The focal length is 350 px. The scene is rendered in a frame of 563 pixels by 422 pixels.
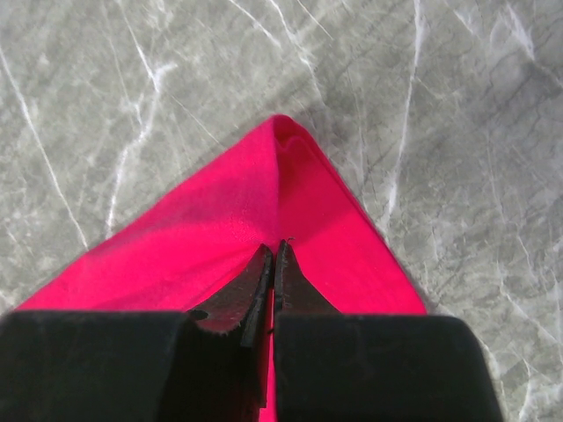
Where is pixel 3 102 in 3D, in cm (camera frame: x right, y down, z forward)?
(-22.7, -8.5, 27.2)

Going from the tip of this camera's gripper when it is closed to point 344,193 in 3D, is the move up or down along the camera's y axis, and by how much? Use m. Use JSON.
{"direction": "up", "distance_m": 0.029}

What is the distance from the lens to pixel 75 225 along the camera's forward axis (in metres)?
0.286

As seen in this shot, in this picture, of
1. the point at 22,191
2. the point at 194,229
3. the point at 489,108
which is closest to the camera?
the point at 489,108

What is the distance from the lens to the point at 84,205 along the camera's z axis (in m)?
0.278

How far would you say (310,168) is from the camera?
225 mm

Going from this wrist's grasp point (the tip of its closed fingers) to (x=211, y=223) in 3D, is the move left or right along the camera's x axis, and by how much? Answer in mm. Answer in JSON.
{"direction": "left", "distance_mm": 49}

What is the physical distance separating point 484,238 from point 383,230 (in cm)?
6.1

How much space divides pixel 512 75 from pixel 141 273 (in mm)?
283

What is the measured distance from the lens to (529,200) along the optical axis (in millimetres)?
200

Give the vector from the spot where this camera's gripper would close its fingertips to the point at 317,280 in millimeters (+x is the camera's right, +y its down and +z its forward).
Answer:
(26, 32, 98)

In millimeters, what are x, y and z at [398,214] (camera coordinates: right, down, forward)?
(70, 4, 220)

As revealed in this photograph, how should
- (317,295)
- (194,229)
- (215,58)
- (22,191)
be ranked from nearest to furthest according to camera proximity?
(317,295)
(215,58)
(194,229)
(22,191)

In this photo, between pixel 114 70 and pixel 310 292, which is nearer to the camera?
pixel 310 292

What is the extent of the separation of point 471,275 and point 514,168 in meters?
0.070

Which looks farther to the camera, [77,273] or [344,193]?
[77,273]

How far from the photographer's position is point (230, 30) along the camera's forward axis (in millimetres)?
217

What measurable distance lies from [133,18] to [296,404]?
0.270 m

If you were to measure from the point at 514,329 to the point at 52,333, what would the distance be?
10.22 inches

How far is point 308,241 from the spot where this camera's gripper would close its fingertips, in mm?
94

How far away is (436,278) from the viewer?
224mm

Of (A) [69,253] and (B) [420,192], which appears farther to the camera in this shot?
(A) [69,253]

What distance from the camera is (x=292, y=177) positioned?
0.752ft

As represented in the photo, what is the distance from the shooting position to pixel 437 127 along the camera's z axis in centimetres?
20.2

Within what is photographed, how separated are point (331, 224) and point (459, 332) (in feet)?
0.663

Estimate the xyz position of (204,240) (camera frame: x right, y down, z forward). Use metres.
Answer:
(-0.060, 0.022, 0.247)

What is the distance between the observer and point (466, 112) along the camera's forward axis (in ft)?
0.644
